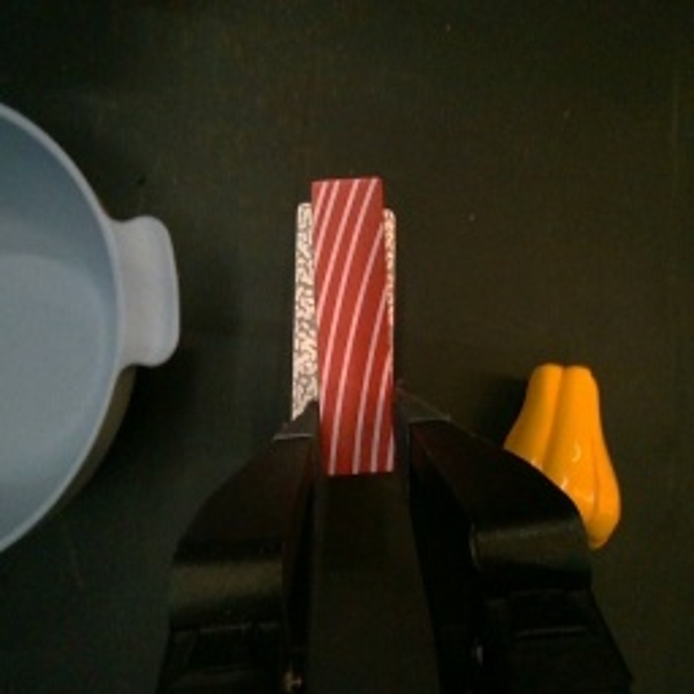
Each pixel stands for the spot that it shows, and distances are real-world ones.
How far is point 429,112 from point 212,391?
0.503 ft

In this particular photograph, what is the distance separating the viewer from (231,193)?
208 millimetres

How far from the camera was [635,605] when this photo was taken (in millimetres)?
211

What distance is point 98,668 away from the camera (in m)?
0.18

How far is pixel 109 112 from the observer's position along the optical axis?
204 millimetres

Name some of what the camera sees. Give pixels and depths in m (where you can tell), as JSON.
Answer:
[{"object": "salmon sushi", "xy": [353, 315]}, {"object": "bowl", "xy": [71, 326], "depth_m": 0.186}, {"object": "yellow-orange chunk", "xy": [562, 440]}]

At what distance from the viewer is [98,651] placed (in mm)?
184

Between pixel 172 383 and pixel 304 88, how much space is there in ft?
0.42

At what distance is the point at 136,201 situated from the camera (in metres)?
0.20

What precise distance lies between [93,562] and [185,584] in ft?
0.50

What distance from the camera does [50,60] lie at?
202 mm

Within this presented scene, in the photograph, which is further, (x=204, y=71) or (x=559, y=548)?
(x=204, y=71)

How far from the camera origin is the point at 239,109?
0.695ft

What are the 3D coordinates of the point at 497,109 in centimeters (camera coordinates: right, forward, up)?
(8.0, 22.7, 9.7)

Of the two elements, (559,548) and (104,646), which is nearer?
(559,548)

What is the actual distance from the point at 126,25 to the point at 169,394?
140 millimetres

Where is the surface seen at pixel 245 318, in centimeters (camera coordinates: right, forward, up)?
(-4.9, 20.3, 1.1)
